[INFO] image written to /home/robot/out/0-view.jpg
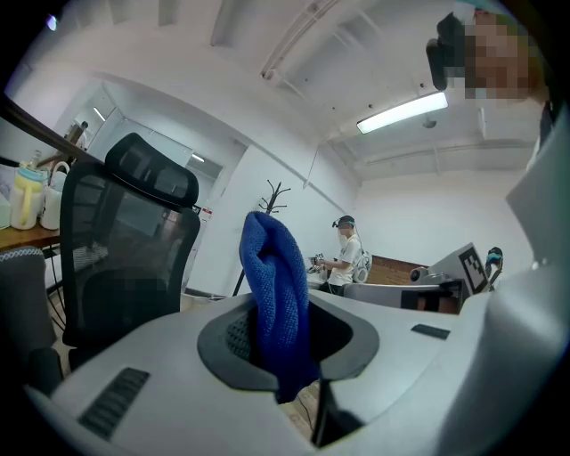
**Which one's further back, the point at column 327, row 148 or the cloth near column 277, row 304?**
point at column 327, row 148

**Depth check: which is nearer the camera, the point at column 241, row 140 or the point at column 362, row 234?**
point at column 241, row 140

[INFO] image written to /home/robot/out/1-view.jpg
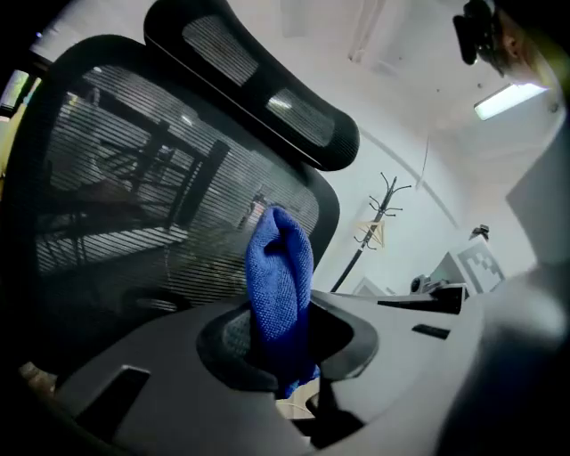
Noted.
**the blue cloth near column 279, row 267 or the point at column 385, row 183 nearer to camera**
blue cloth near column 279, row 267

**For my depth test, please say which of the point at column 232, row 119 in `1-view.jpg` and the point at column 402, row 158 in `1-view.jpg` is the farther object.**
point at column 402, row 158 in `1-view.jpg`

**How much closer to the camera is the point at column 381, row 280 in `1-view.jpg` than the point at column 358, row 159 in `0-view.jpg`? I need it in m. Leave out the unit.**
1.1

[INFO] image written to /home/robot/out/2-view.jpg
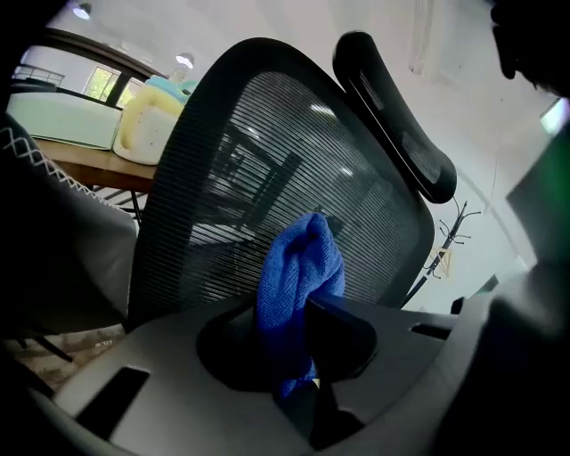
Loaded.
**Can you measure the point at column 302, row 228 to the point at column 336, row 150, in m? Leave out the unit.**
0.1

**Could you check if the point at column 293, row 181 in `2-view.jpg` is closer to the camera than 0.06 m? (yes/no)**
no

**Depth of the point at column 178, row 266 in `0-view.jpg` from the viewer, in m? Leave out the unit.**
0.5

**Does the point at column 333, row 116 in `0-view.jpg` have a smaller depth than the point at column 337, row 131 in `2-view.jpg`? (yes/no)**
no

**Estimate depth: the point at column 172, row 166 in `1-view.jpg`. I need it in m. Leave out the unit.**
0.1

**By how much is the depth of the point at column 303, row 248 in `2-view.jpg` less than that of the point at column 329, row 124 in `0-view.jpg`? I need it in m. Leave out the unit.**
2.0

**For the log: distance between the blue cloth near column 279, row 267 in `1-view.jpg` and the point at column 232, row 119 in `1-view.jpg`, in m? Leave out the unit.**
0.2

